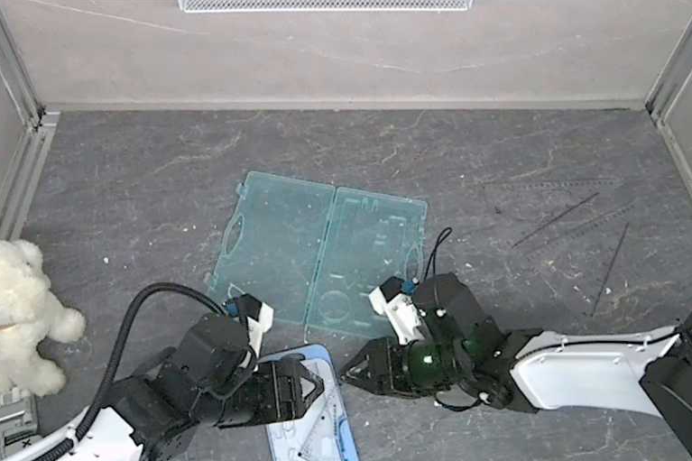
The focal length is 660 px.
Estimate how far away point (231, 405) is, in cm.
70.2
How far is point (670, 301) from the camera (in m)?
0.981
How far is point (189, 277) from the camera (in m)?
1.014
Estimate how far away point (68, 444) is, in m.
0.533
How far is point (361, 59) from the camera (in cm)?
118.9
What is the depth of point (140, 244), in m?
1.044
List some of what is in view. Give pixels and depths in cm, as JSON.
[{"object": "clear plastic triangle ruler", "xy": [575, 251], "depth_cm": 104.1}]
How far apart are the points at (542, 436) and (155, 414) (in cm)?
52.4
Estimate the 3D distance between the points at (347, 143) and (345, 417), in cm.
48.8
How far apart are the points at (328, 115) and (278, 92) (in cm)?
10.9
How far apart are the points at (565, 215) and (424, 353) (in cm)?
43.3
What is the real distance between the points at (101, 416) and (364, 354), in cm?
35.3
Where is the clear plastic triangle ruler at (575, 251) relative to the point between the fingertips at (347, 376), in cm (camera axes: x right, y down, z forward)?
36.9, -14.4, 16.8
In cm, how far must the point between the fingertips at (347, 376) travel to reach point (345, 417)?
5.1
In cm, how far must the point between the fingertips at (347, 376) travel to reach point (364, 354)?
6.5
